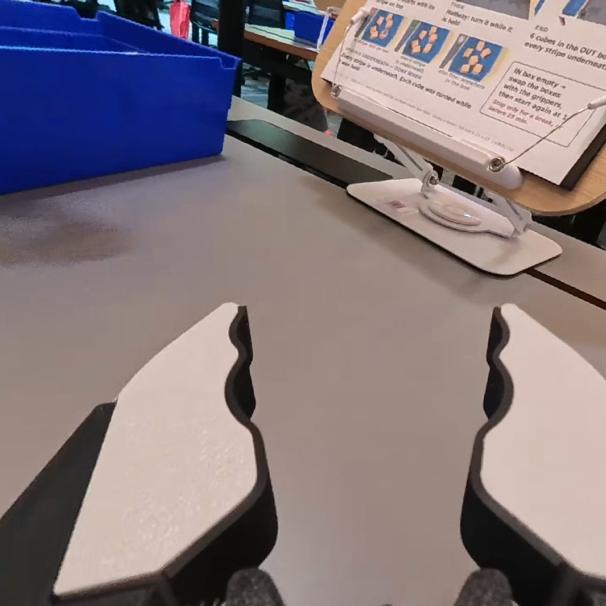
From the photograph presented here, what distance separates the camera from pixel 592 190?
303 mm

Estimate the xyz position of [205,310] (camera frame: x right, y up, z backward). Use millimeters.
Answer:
(-58, -7, -305)

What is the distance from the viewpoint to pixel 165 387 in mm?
97

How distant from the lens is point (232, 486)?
2.90 inches

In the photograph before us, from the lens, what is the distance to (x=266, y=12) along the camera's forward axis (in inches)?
174.15

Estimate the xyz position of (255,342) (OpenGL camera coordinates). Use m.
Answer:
(-0.026, -0.026, -0.284)

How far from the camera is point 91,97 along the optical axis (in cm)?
40.9

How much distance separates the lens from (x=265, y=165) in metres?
0.57

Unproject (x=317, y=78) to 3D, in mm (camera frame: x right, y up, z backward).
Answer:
(21, 232, -500)

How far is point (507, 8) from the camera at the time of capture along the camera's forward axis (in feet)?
1.22

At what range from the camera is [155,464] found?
0.259 feet

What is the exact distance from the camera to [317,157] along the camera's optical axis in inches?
25.07
